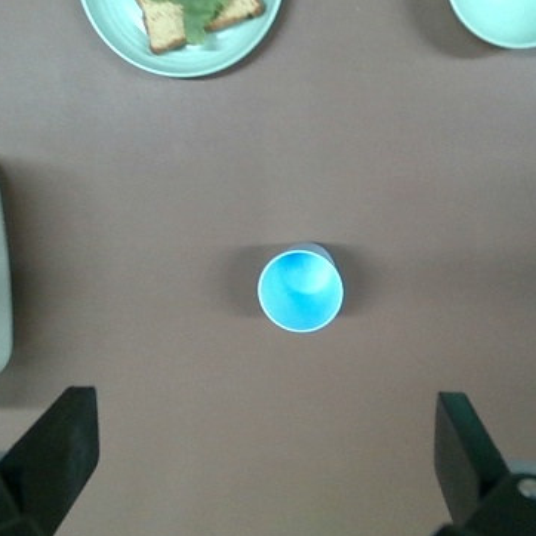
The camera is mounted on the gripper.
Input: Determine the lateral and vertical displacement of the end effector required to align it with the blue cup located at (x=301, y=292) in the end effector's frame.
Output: Right: 7 mm, down: 63 mm
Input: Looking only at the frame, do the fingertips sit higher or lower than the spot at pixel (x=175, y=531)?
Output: Higher
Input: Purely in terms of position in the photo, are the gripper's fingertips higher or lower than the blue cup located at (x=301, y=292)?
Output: Lower
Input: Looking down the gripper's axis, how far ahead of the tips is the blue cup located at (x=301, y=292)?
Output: 422 mm
